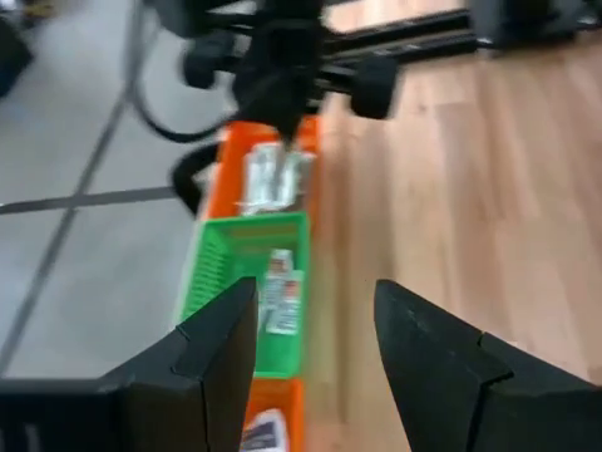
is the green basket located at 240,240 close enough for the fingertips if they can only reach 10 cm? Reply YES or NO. NO
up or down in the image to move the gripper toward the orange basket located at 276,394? down
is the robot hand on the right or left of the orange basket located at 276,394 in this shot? right
